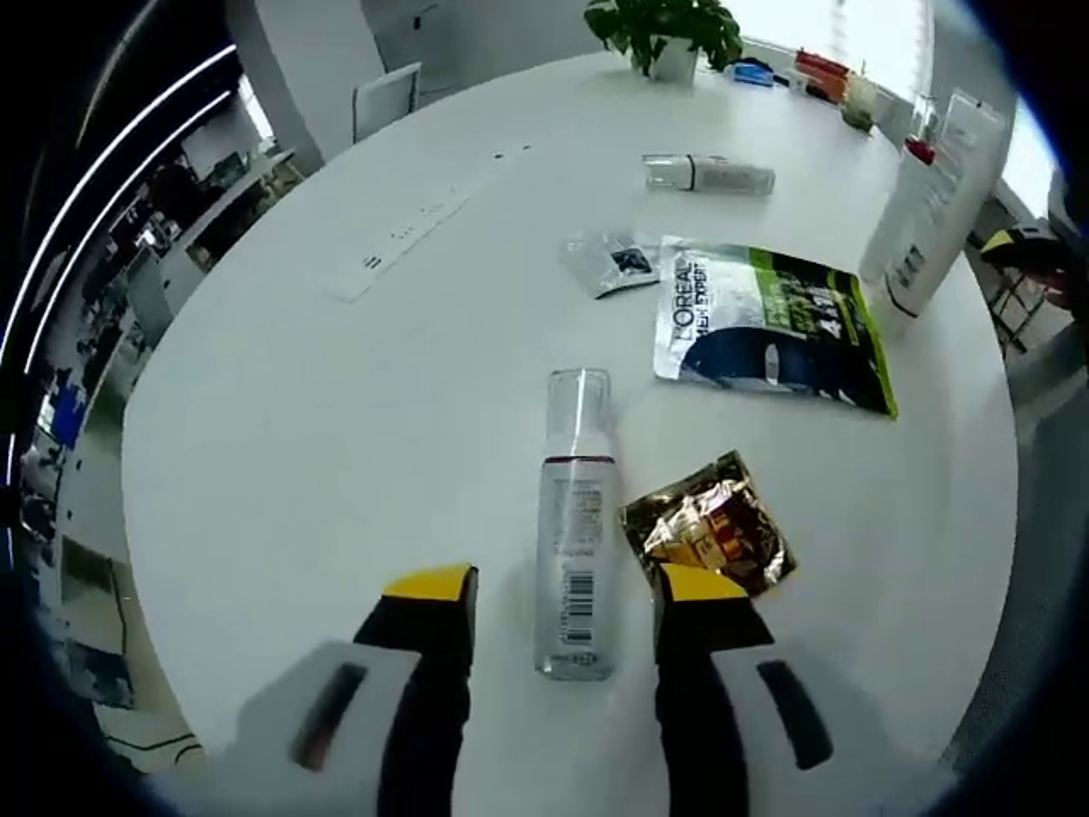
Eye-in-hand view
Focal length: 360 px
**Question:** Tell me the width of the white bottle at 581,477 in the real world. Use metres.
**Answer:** 0.028 m wide.

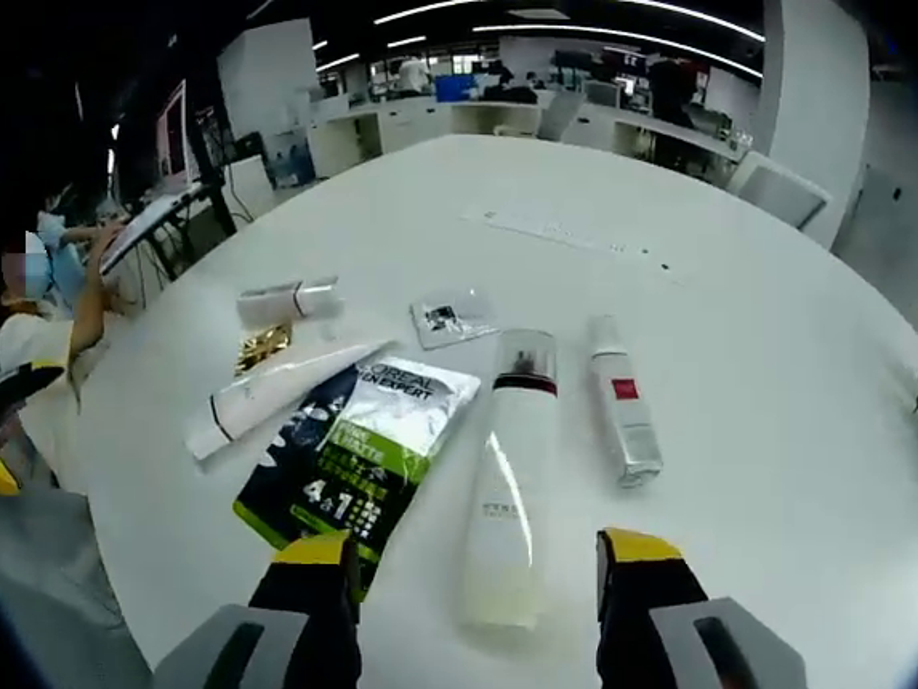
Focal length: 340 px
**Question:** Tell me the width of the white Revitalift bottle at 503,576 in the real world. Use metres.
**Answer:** 0.035 m wide.

